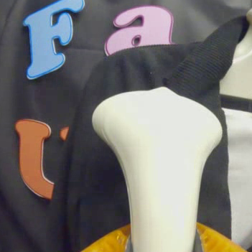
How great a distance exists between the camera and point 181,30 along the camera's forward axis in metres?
0.548

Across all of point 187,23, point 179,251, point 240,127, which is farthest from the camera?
point 187,23

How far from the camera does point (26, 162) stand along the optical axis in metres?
0.583

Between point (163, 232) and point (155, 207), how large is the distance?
0.050 ft

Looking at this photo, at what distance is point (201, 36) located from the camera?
54.1 cm

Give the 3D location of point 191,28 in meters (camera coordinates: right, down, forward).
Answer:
(0.163, -0.300, 0.545)

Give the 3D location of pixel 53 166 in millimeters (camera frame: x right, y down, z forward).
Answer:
(-192, 119, 576)

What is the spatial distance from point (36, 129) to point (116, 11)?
16.66 inches

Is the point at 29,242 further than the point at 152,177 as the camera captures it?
Yes

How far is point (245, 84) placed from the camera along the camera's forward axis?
0.562 ft

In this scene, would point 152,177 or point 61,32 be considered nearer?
point 152,177

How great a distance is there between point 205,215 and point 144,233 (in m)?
0.067

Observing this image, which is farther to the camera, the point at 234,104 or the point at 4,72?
the point at 4,72

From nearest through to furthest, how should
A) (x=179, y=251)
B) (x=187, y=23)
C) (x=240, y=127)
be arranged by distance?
(x=179, y=251), (x=240, y=127), (x=187, y=23)

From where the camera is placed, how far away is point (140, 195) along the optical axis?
0.361ft

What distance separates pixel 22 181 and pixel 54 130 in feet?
0.627

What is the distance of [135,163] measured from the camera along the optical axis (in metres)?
0.116

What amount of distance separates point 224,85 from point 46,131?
1.631 feet

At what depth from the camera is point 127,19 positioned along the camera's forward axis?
56.5 centimetres

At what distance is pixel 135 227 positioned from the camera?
107 millimetres

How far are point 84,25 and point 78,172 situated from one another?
54.0cm

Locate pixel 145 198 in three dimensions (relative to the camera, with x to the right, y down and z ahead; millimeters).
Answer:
(9, 41, 108)

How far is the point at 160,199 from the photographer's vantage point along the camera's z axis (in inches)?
4.17
